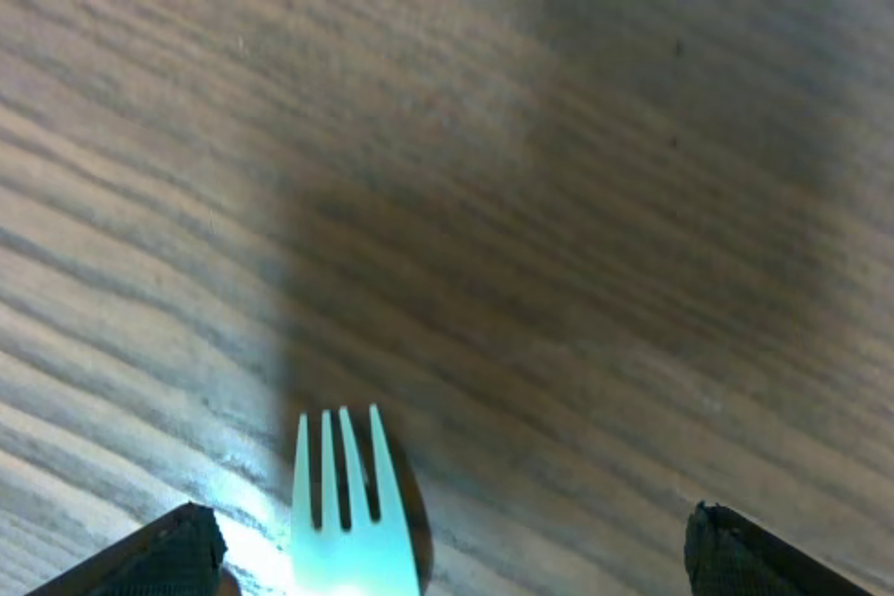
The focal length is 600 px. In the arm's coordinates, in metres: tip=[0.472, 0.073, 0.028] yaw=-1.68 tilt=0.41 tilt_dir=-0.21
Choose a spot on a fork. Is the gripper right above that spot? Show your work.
Fork: at (355, 576)
Where the gripper would land: (435, 473)
Offset right in the picture ~ -0.016 m
Offset up in the picture ~ -0.018 m
Picture right, in the arm's axes = (cos(yaw), sin(yaw)) = (cos(-1.68), sin(-1.68)) = (-0.109, -0.994)
Picture up, in the arm's axes = (-sin(yaw), cos(yaw)) = (0.994, -0.109)
Move = offset right * picture right + offset up * picture up = -0.016 * (-0.109, -0.994) + (-0.018) * (0.994, -0.109) = (-0.016, 0.018) m
Target = tip + move = (0.472, 0.073) + (-0.016, 0.018) = (0.456, 0.091) m
Length of the move = sqrt((-0.016)**2 + 0.018**2) = 0.024 m
Lined up (within 0.02 m)? 0.024 >= 0.02, so no
